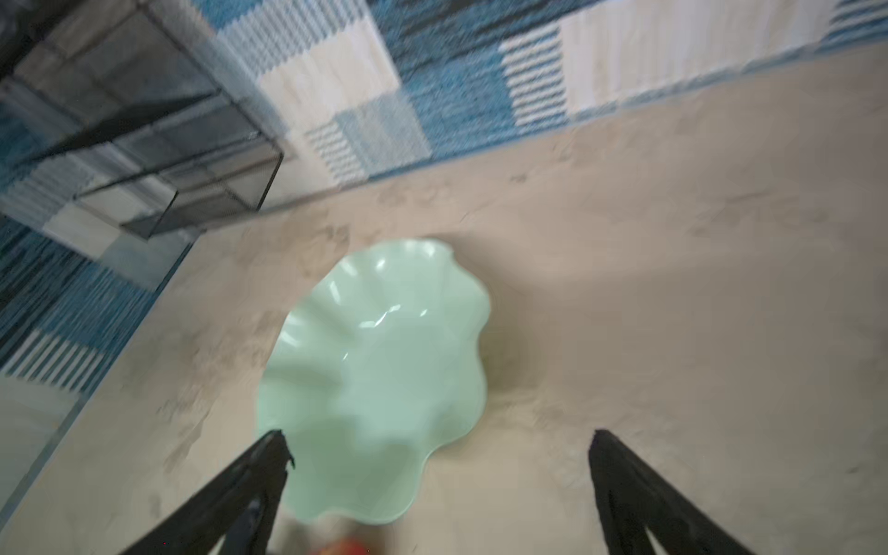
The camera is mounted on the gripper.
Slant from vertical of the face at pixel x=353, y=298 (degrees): 37°
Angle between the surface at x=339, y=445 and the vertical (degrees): 42°
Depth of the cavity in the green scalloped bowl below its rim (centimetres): 5.8 cm
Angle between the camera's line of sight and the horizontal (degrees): 49°
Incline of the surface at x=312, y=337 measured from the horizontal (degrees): 54°
